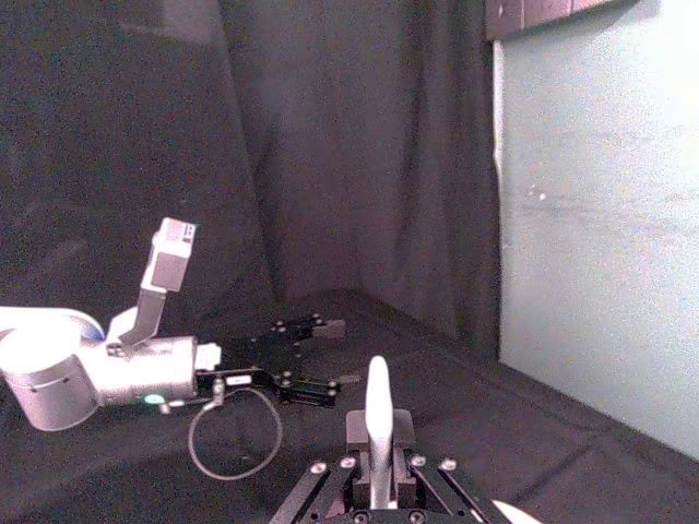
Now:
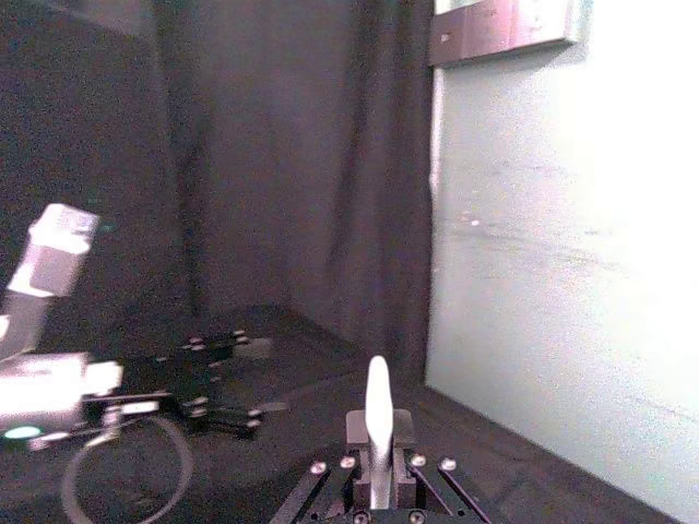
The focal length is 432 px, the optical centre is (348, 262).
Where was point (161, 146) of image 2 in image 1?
[237, 150]
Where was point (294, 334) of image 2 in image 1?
[367, 314]
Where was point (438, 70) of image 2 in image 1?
[497, 43]
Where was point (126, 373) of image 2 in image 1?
[226, 352]
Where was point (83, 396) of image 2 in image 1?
[196, 371]
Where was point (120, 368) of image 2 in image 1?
[221, 348]
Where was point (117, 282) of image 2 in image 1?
[210, 274]
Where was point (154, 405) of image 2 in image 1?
[250, 378]
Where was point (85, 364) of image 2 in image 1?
[195, 345]
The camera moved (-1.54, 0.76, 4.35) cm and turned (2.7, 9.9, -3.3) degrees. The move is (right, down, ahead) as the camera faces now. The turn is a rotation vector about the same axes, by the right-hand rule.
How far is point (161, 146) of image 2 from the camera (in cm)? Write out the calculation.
Same point in image 1: (237, 150)
Lens distortion: small
Without the rotation = (237, 150) rotated by (-2.7, -9.9, 3.3) degrees = (161, 157)
Parallax in y = 157 - 146 = 11 px
Pixels from centre = 157 - 262 = -105 px
Depth = (focal length * move down - pixels from centre * move ahead) / parallax = (432 * 0.76 - (-105) * 4.35) / 11 = (328.32 - (-456.75)) / 11 = 785.07 / 11 = 71.4 cm
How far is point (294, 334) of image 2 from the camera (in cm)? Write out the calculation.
Same point in image 1: (367, 314)
Lens distortion: small
Without the rotation = (367, 314) rotated by (-2.7, -9.9, 3.3) degrees = (288, 334)
Parallax in x = 288 - 294 = -6 px, too small to triangulate
Estimated depth ~ 75.7 cm
